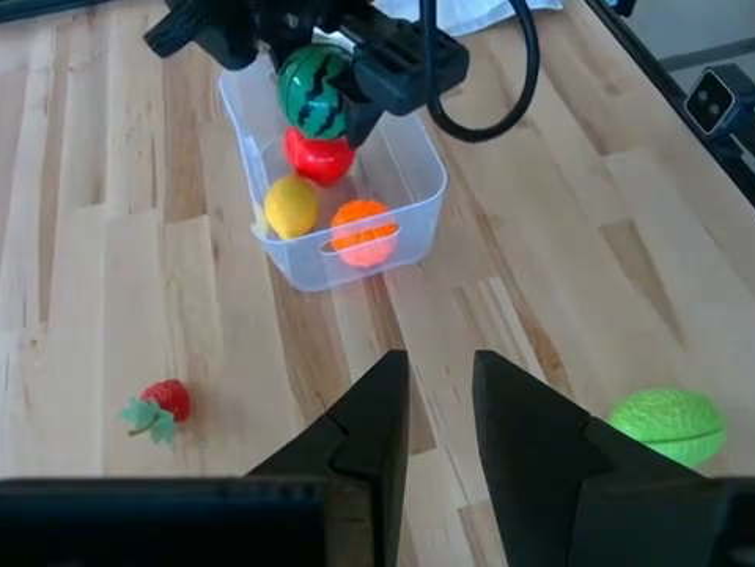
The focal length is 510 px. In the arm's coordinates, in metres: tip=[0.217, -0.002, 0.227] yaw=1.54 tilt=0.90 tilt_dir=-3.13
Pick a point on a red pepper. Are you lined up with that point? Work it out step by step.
Red pepper: pixel (318, 155)
Where the gripper would land if lowered vertically: (445, 524)
Error right in the image ≈ -0.089 m
Error up in the image ≈ 0.263 m
Image right, in the arm's axes = (cos(yaw), sin(yaw)) = (cos(1.54), sin(1.54)) = (0.031, 1.000)
Image up, in the arm's axes = (-sin(yaw), cos(yaw)) = (-1.000, 0.031)
Move = error right · image right + error up · image up = -0.089 · (0.031, 1.000) + 0.263 · (-1.000, 0.031) = (-0.266, -0.081) m
Goal = tip + move = (0.217, -0.002) + (-0.266, -0.081) = (-0.049, -0.083) m
Distance to move = √((-0.266)² + (-0.081)²) = 0.278 m
Lined up (within 0.02 m)? 0.278 ≥ 0.02, so no
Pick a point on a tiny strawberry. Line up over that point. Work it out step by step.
Tiny strawberry: pixel (159, 407)
Where the gripper would land if lowered vertically: (445, 524)
Error right in the image ≈ -0.184 m
Error up in the image ≈ 0.068 m
Image right, in the arm's axes = (cos(yaw), sin(yaw)) = (cos(1.54), sin(1.54)) = (0.031, 1.000)
Image up, in the arm's axes = (-sin(yaw), cos(yaw)) = (-1.000, 0.031)
Move = error right · image right + error up · image up = -0.184 · (0.031, 1.000) + 0.068 · (-1.000, 0.031) = (-0.074, -0.182) m
Goal = tip + move = (0.217, -0.002) + (-0.074, -0.182) = (0.143, -0.184) m
Distance to move = √((-0.074)² + (-0.182)²) = 0.196 m
Lined up to begin with (within 0.02 m)? 0.196 ≥ 0.02, so no
